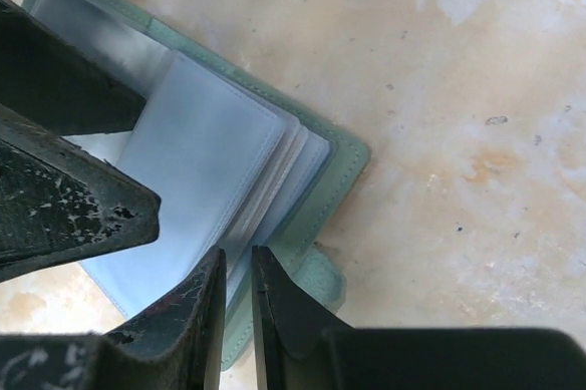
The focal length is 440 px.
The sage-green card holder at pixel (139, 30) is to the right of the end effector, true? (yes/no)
No.
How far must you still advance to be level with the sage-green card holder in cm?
8.2 centimetres.
